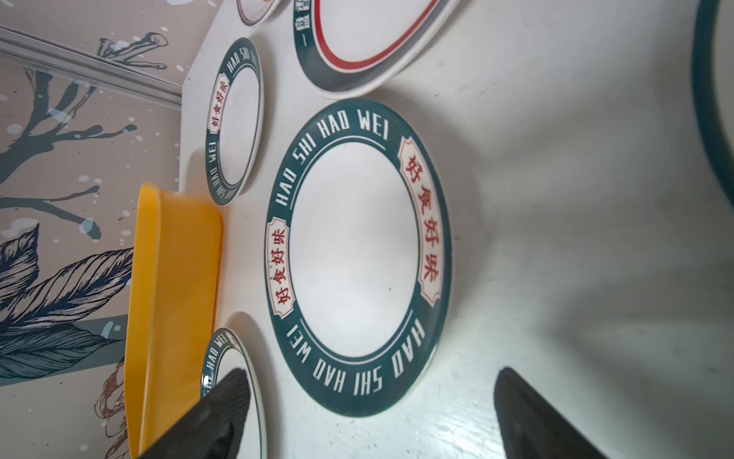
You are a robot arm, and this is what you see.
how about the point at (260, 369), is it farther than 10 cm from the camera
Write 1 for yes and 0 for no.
1
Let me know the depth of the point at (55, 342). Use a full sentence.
The camera is separated from the point at (55, 342) by 51.7 cm.
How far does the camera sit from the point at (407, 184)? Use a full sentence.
Measured from the camera, the point at (407, 184) is 15.1 cm away.
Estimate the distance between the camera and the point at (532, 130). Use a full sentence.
The point at (532, 130) is at a depth of 11.3 cm.
